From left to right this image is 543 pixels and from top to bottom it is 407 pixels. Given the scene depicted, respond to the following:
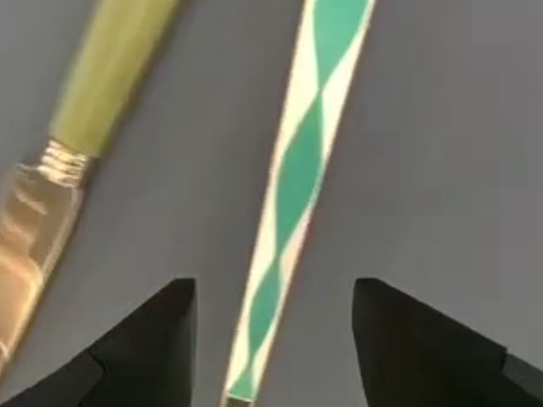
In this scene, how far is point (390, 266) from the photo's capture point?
14.2 cm

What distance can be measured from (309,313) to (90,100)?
74mm

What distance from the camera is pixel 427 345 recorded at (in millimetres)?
79

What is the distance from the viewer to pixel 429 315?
9.1 centimetres

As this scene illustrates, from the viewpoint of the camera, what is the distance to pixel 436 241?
141mm

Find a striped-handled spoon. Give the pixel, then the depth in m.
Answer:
(313, 141), 0.135 m

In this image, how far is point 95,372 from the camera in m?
0.067

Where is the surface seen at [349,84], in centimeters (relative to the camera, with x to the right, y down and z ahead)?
(1.7, -2.7, 13.3)

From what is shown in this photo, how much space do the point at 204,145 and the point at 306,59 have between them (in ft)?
0.100

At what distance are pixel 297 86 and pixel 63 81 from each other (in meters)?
0.055

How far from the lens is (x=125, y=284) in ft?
0.472

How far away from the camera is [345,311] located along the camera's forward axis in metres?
0.145

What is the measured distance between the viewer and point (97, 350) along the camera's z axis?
0.237 ft

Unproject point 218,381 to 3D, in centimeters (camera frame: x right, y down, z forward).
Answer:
(-1.4, 4.6, 14.9)

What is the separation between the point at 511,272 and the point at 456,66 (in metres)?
0.050
